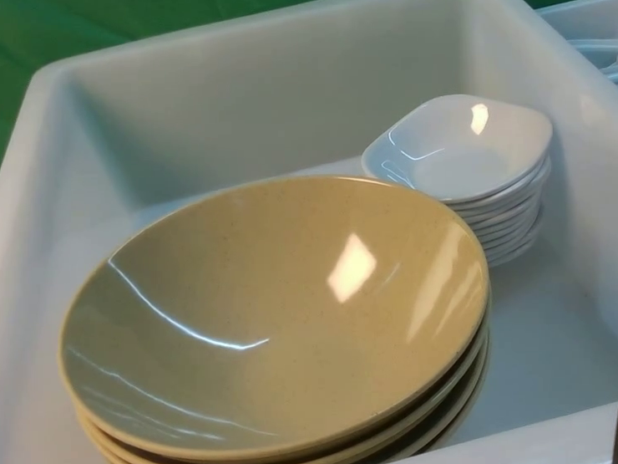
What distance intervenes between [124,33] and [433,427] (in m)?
0.512

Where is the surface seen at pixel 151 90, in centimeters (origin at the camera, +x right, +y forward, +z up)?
(-13.7, 69.1, 12.4)

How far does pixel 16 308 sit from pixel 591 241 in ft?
1.184

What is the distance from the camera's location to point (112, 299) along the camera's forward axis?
1.411 feet

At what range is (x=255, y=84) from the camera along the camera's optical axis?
2.282 feet

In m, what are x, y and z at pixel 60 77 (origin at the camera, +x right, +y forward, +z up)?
(-0.207, 0.673, 0.130)

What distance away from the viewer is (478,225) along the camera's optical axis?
0.506m

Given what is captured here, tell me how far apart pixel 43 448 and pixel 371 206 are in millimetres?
226

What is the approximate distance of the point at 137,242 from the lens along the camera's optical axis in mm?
457

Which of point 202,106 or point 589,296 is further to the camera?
point 202,106

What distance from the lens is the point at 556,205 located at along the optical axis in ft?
1.813

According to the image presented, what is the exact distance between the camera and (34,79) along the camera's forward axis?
2.200 feet

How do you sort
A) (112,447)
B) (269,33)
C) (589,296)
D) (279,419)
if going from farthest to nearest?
(269,33), (589,296), (279,419), (112,447)

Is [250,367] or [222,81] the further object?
[222,81]

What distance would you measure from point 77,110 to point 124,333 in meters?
0.318

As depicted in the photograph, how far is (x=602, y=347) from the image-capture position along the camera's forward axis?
19.05 inches

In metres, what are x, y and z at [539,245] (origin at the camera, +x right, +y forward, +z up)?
(0.181, 0.579, -0.010)

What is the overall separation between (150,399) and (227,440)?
45 mm

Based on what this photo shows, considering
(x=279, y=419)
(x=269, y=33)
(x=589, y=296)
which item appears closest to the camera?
(x=279, y=419)

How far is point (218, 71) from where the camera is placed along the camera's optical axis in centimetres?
68.7

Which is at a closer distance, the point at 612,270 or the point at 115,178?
the point at 612,270

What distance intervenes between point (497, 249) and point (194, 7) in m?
0.368

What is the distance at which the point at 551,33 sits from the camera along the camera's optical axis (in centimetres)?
56.4
